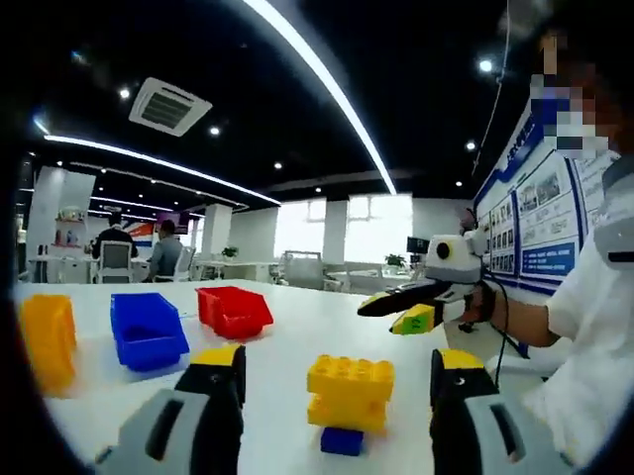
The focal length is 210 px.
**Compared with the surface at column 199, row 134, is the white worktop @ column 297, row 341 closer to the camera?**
yes

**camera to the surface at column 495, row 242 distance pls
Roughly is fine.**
265 centimeters

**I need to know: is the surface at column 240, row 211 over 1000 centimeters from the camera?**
no

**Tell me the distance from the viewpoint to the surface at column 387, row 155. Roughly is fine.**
338 centimeters

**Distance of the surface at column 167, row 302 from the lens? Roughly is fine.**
26 centimeters

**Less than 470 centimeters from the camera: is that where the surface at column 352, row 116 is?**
yes

